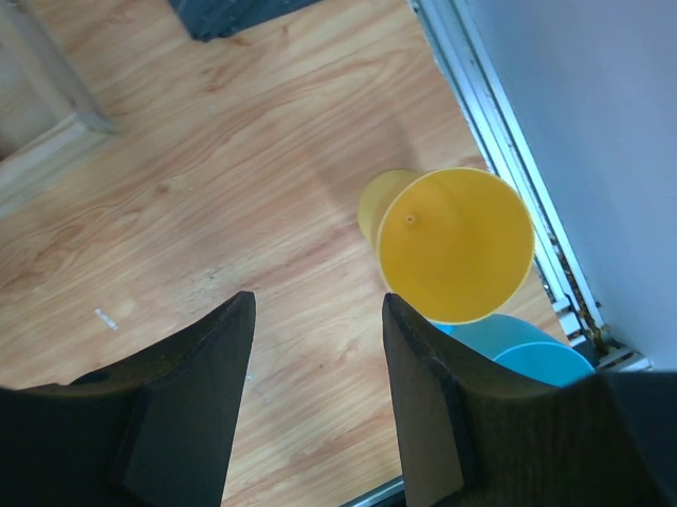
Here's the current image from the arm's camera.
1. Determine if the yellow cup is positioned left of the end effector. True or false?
False.
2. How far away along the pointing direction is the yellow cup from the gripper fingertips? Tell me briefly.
8.0 centimetres along the approach axis.
